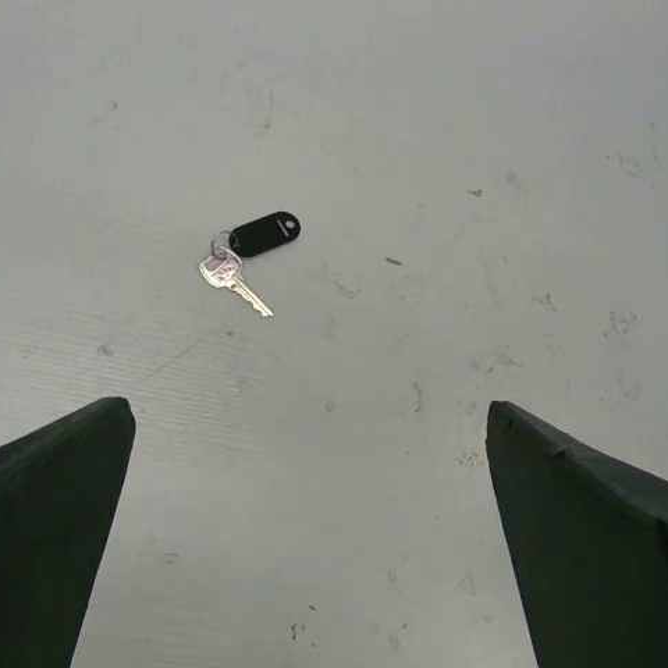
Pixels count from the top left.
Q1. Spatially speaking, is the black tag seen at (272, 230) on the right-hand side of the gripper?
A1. no

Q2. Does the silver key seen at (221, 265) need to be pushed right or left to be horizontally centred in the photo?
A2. right

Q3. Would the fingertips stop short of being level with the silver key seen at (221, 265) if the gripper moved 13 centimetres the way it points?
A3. yes

